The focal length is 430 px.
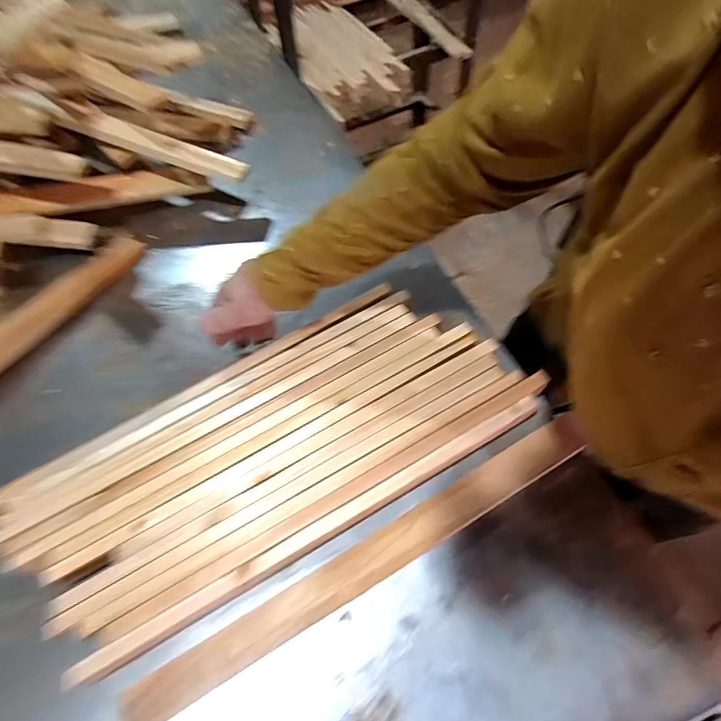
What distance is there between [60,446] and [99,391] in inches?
3.03

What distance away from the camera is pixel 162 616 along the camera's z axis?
0.37 m

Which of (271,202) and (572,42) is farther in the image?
(271,202)

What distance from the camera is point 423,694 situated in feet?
1.20

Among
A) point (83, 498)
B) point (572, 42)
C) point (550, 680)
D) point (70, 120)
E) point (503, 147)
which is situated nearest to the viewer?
point (572, 42)

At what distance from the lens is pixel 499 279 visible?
1.46 m

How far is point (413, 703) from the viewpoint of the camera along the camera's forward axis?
36.3cm

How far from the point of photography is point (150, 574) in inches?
15.17

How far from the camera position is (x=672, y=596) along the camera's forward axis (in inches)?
15.85

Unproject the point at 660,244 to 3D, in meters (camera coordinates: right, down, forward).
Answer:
(0.127, -0.049, 0.187)

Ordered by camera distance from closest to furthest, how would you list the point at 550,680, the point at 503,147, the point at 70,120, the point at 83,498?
the point at 503,147 < the point at 550,680 < the point at 83,498 < the point at 70,120

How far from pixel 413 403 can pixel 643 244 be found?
296 millimetres

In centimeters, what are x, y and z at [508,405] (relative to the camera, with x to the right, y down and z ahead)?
(15.6, 4.7, 45.8)

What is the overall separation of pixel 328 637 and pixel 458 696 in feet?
0.39

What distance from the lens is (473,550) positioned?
1.396 feet

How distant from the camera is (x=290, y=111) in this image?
2.693ft

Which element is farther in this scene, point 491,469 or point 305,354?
point 305,354

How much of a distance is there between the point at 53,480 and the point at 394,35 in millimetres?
2315

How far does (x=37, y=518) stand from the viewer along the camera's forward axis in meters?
0.41

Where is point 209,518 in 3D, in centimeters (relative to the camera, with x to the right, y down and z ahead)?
(-14.8, 15.4, 41.1)

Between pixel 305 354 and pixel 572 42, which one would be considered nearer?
pixel 572 42

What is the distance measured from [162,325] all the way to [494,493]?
47.2 centimetres

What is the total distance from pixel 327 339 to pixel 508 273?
112.1cm
